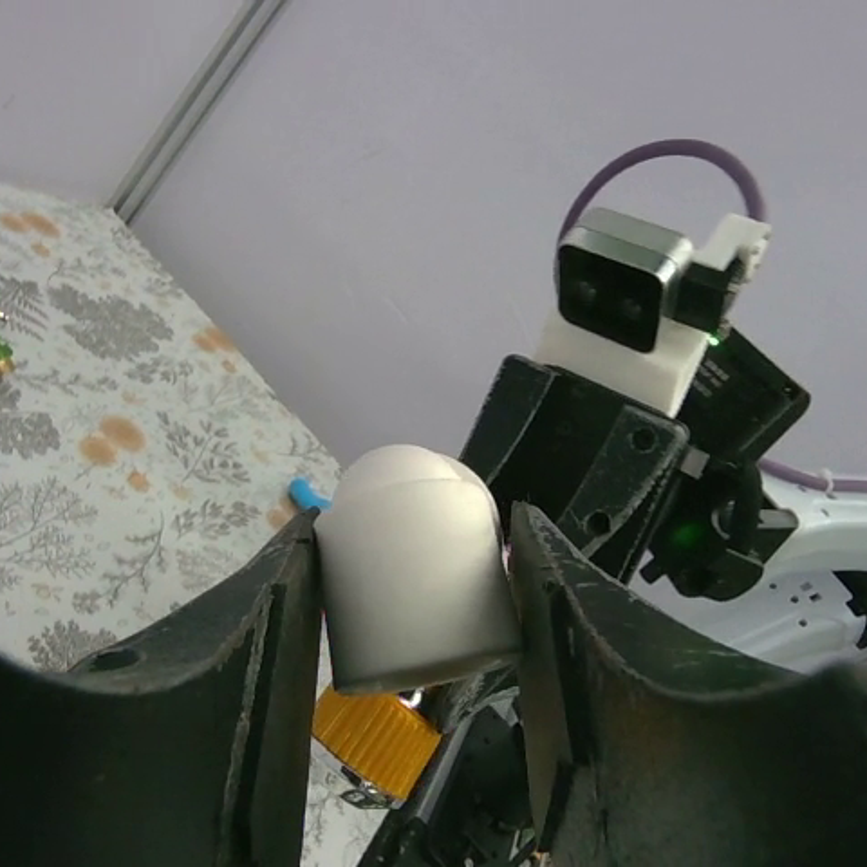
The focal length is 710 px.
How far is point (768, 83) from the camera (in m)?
0.70
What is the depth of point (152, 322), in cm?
76.1
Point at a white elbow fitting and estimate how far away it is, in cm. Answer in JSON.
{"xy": [418, 604], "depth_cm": 11.5}
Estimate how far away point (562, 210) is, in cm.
77.8
